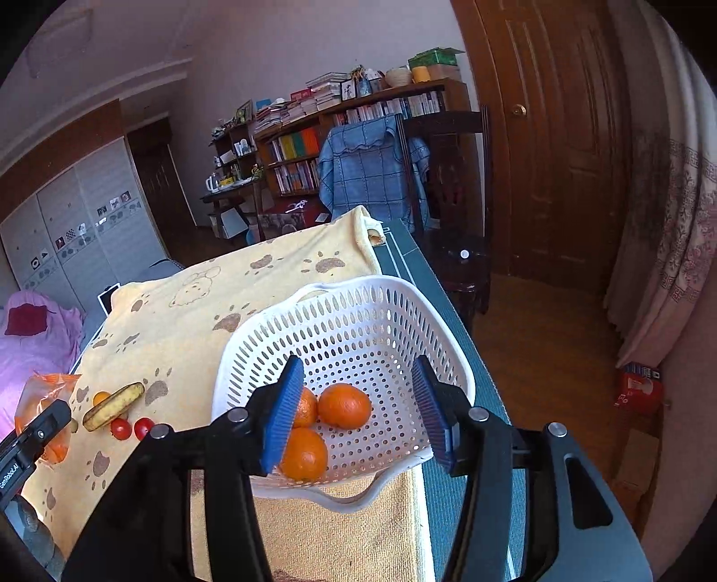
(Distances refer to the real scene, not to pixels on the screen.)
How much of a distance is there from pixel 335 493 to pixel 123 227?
3983mm

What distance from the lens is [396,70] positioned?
975 millimetres

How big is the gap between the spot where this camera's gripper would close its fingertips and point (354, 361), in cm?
12.8

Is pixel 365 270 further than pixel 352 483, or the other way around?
pixel 365 270

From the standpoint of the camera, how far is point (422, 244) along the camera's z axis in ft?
3.628

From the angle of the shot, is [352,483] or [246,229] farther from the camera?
[246,229]

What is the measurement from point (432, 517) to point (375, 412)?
0.098 meters

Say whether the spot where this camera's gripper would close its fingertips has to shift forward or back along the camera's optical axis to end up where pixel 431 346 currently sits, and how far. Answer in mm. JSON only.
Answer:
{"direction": "forward", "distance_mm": 58}

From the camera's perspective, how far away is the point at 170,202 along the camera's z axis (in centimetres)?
433.9

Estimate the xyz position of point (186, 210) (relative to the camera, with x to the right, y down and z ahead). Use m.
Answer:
(-3.413, -1.684, 4.626)

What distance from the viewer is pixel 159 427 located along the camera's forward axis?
0.207ft

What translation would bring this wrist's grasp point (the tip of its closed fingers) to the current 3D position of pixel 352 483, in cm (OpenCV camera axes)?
(-0.4, 9.9, 3.4)

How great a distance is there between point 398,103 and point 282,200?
1.221 metres

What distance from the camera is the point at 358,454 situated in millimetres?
180

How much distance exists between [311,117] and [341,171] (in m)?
0.483

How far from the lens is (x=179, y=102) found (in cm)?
292.2

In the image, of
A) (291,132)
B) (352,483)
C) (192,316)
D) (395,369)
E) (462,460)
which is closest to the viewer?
(462,460)

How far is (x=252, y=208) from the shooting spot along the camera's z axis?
293.1 cm

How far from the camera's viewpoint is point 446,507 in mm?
137

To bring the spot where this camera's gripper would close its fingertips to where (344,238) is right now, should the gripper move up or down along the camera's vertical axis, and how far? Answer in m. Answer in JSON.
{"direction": "up", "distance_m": 0.130}

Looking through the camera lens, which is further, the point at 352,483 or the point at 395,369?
the point at 395,369

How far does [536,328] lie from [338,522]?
125.2cm

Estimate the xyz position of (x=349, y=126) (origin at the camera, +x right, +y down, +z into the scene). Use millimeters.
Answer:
(-28, -827, 1181)

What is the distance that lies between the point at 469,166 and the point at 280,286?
115.6 centimetres

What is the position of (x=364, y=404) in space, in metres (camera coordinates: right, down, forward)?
(0.007, 0.084, 0.196)

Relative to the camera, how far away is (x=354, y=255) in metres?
0.422

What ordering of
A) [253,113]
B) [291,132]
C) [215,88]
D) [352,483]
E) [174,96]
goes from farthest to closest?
[174,96], [215,88], [253,113], [291,132], [352,483]
